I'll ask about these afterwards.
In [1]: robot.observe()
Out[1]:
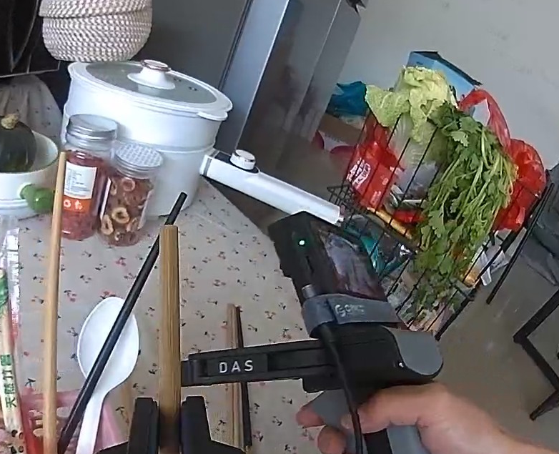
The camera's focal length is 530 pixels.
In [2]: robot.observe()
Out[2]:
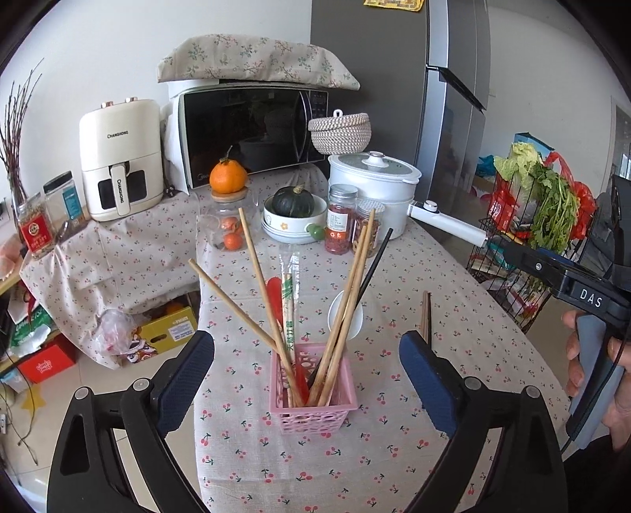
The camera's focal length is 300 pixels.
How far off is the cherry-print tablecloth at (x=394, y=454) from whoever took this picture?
From where the picture was taken, the cherry-print tablecloth at (x=394, y=454) is about 21.8 cm away.
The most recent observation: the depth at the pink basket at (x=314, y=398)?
The pink basket at (x=314, y=398) lies at roughly 23.4 cm from the camera.
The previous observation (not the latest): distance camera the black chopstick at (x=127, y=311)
The distance between the lens and the black chopstick at (x=127, y=311) is 23.1 cm.
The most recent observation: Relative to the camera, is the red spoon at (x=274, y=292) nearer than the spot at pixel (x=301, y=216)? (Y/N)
Y.
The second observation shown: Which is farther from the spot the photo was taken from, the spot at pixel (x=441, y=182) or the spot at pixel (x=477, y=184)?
Seen from the camera, of the spot at pixel (x=441, y=182) and the spot at pixel (x=477, y=184) the further one is the spot at pixel (x=477, y=184).
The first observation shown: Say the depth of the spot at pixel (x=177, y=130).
The z-distance from the camera to the spot at pixel (x=177, y=130) is 54.3 cm.
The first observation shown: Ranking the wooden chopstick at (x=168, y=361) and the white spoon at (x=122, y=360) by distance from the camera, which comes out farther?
Of the wooden chopstick at (x=168, y=361) and the white spoon at (x=122, y=360), the camera is farther from the white spoon.
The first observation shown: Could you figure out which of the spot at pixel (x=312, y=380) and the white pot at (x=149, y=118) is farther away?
Of the spot at pixel (x=312, y=380) and the white pot at (x=149, y=118), the more distant from the viewpoint is the white pot at (x=149, y=118).
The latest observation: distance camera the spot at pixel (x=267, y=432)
The picture puts the spot at pixel (x=267, y=432) at a depth of 24.6 cm.
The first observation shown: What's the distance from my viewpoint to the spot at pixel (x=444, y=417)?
In camera coordinates, the spot at pixel (x=444, y=417) has a depth of 21.0 cm.
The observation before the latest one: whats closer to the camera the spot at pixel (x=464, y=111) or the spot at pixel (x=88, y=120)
Comparing how far the spot at pixel (x=464, y=111) and the spot at pixel (x=88, y=120) are from the camera, the nearer is the spot at pixel (x=88, y=120).
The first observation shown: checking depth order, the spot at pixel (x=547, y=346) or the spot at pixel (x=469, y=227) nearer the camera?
Between the spot at pixel (x=547, y=346) and the spot at pixel (x=469, y=227), the one closer to the camera is the spot at pixel (x=469, y=227).
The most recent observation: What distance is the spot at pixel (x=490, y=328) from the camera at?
The picture puts the spot at pixel (x=490, y=328) at a depth of 37.1 cm.
